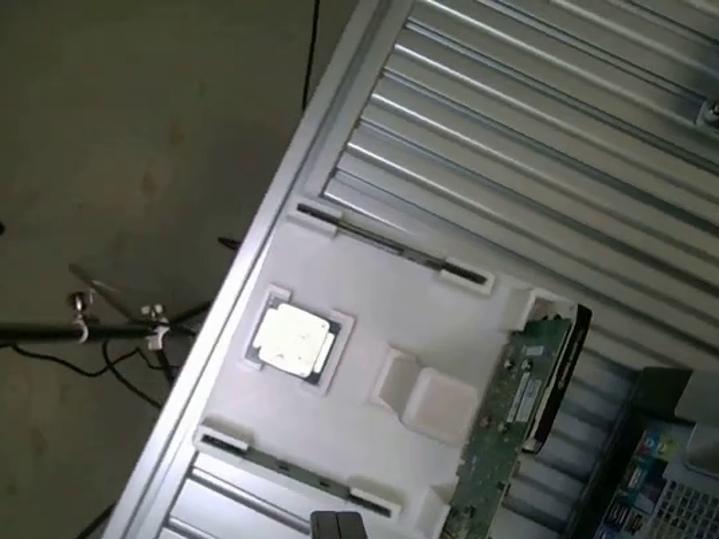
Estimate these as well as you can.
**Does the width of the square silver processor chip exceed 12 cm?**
no

